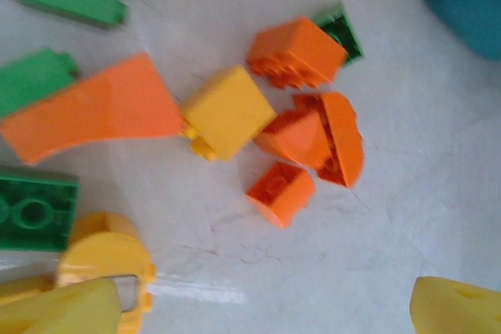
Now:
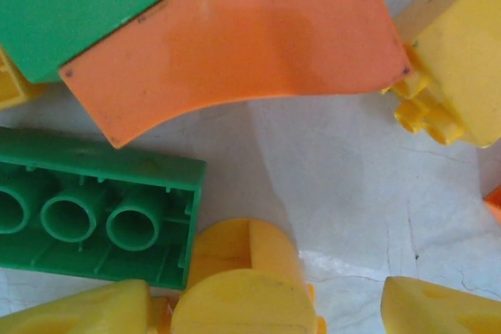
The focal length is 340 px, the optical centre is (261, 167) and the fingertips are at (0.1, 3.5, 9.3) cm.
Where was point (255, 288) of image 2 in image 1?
[111, 242]
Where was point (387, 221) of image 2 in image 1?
[193, 210]
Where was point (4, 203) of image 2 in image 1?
out of view
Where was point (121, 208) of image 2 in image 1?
[26, 201]
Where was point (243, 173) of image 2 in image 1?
[103, 184]
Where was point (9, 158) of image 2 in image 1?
out of view
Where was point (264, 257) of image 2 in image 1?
[116, 226]
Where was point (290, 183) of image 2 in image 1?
[133, 189]
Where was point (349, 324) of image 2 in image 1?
[176, 278]
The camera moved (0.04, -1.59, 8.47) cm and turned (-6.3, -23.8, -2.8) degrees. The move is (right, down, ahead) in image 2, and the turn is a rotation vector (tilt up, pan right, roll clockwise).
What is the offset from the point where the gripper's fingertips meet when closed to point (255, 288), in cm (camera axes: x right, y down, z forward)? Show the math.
Same point in image 1: (111, 242)
Lens distortion: small
Corrected for the turn = (111, 242) rotated by (6.3, 23.8, 2.8) degrees = (260, 195)
Shift in y = 195 - 288 = -93 px
Pixels from centre = 195 - 167 = 28 px
Depth = (focal length × move down - pixels from centre × move ahead) / shift = (340 × (-1.59) - 28 × 8.47) / (-93) = (-540.6 - 237.16) / (-93) = -777.76 / (-93) = 8.4 cm
Right of the camera = (x - centre x) × depth / focal length = (255 - 261) × 8.4 / 340 = -0.1 cm
Down from the camera = (y - centre y) × depth / focal length = (288 - 167) × 8.4 / 340 = 3.0 cm
Offset = (right, down, depth) - fingertips = (-0.1, 3.0, 8.4) - (0.1, 3.5, 9.3) = (-0.2, -0.5, -0.9) cm
Would the fingertips close on that exact spot? yes
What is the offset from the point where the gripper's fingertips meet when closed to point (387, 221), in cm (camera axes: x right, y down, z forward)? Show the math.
Same point in image 1: (193, 210)
Lens distortion: small
Corrected for the turn = (193, 210) rotated by (6.3, 23.8, 2.8) degrees = (335, 172)
Shift in x = 335 - 387 = -52 px
Pixels from centre = 335 - 261 = 74 px
Depth = (focal length × move right - pixels from centre × move ahead) / shift = (340 × 0.04 - 74 × 8.47) / (-52) = (13.6 - 626.78) / (-52) = -613.18 / (-52) = 11.8 cm
Right of the camera = (x - centre x) × depth / focal length = (387 - 261) × 11.8 / 340 = 4.4 cm
Down from the camera = (y - centre y) × depth / focal length = (221 - 167) × 11.8 / 340 = 1.9 cm
Offset = (right, down, depth) - fingertips = (4.4, 1.9, 11.8) - (0.1, 3.5, 9.3) = (4.3, -1.6, 2.5) cm
Would the fingertips close on that exact spot? no
